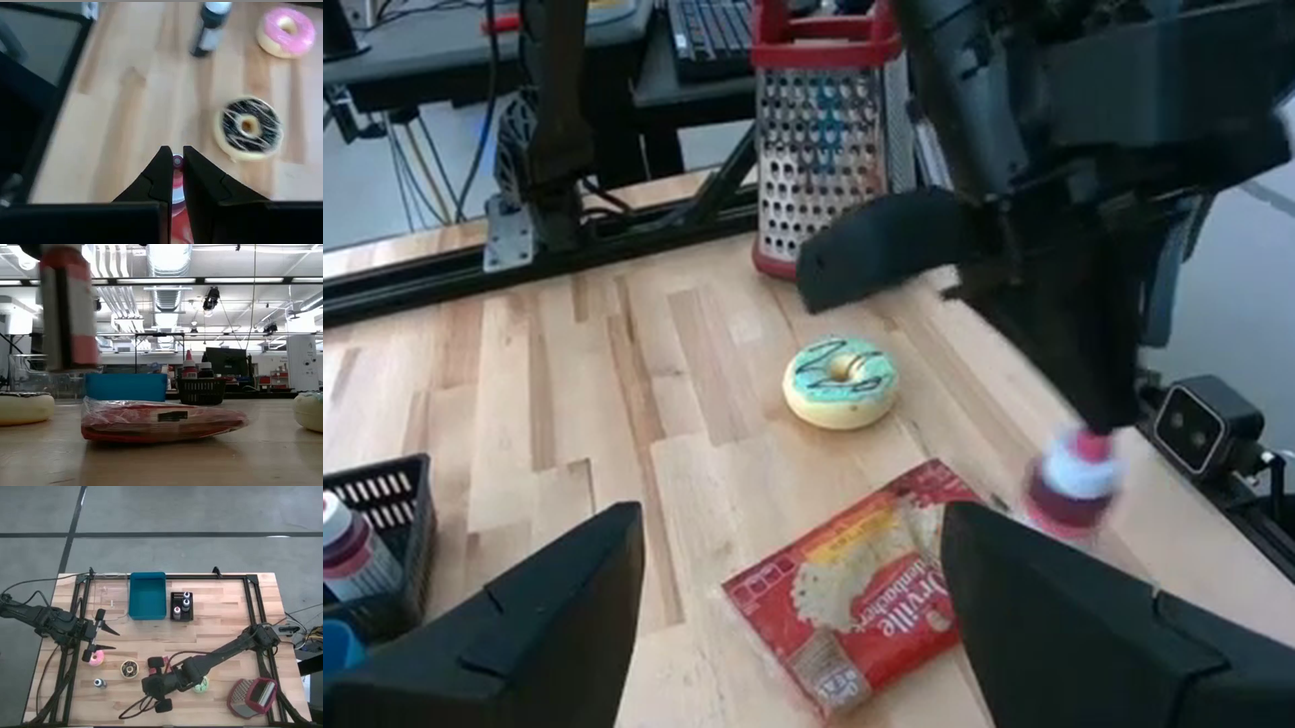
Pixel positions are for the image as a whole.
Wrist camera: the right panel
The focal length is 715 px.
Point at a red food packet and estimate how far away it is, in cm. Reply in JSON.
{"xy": [869, 594], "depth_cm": 38.5}
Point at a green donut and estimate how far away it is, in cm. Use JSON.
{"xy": [841, 379], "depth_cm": 51.1}
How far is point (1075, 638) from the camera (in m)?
0.072
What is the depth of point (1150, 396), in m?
0.467
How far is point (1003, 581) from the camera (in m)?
0.087
